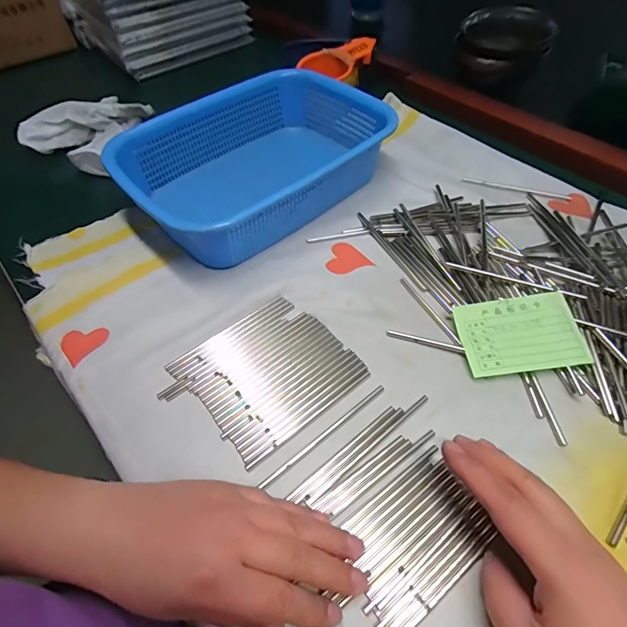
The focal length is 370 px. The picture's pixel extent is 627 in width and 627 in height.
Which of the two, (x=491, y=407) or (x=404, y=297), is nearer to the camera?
(x=491, y=407)

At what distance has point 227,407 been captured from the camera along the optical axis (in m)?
0.296

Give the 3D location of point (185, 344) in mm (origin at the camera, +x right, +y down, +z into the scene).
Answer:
(-112, 27, 327)

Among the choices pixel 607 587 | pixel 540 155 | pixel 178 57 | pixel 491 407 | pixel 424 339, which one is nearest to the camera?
pixel 607 587

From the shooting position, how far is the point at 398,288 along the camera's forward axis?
1.181ft

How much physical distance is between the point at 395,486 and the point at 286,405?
98 mm

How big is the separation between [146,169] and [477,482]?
44.7cm

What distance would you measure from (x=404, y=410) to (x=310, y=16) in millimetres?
1166

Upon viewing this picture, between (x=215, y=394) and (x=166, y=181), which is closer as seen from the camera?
(x=215, y=394)

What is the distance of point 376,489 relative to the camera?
0.847 feet

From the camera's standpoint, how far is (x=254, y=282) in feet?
1.204

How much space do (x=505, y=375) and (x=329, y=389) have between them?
14.2cm

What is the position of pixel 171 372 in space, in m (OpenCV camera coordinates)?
(-0.119, 0.050, 0.313)

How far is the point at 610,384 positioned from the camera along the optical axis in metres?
0.290

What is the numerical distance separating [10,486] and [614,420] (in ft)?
1.393

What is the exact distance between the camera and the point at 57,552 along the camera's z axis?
20.4cm

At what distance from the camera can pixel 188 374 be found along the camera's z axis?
1.022 ft

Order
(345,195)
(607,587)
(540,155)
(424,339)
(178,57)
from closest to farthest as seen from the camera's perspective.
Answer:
(607,587)
(424,339)
(345,195)
(540,155)
(178,57)

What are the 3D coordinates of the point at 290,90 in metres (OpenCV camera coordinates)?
(-0.031, -0.295, 0.492)

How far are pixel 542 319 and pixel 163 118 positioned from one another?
0.440 m

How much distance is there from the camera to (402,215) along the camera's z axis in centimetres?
41.0

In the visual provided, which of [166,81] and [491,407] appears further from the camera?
[166,81]

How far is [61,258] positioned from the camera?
398mm
